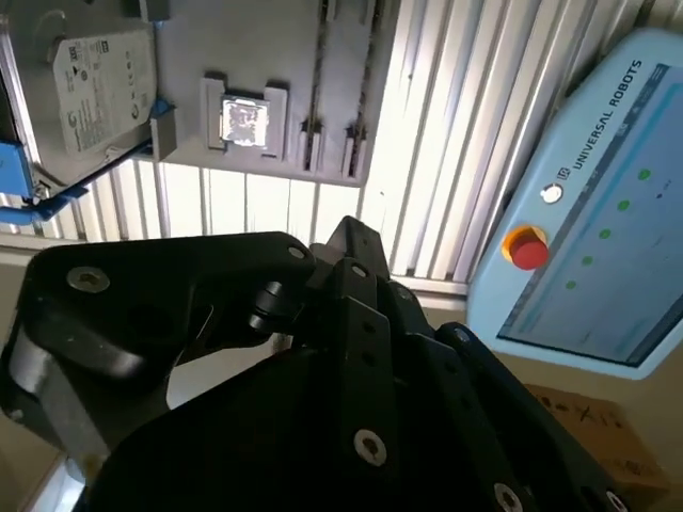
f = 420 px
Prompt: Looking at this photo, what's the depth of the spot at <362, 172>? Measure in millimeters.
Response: Its depth is about 357mm.

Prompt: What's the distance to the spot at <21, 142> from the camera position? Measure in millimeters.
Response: Around 195mm.

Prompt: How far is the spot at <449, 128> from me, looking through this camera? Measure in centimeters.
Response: The spot at <449, 128> sits about 34.5cm away.

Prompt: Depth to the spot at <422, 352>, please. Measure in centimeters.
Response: Looks like 9.4cm.

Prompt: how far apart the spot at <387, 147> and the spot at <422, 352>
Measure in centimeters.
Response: Around 28.3cm.

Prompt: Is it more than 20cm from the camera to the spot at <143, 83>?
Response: Yep.

